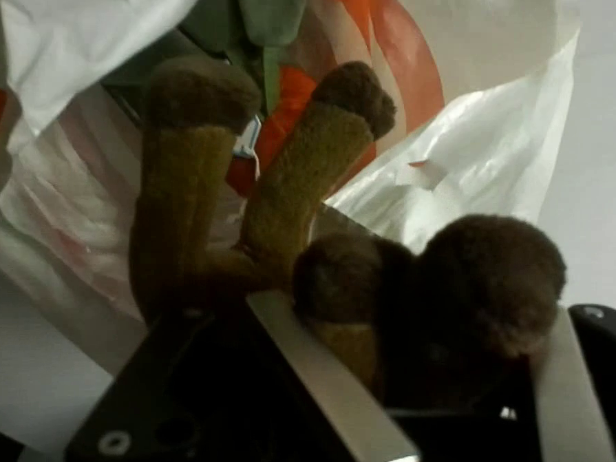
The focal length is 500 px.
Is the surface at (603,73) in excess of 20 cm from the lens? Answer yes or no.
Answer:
yes
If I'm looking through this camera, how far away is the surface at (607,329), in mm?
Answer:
115 mm
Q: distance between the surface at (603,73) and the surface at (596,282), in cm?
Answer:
16.2 cm
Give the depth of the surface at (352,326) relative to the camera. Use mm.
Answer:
108 mm
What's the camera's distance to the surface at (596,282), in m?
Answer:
0.399 m
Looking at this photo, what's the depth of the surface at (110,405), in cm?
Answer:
8.7 cm
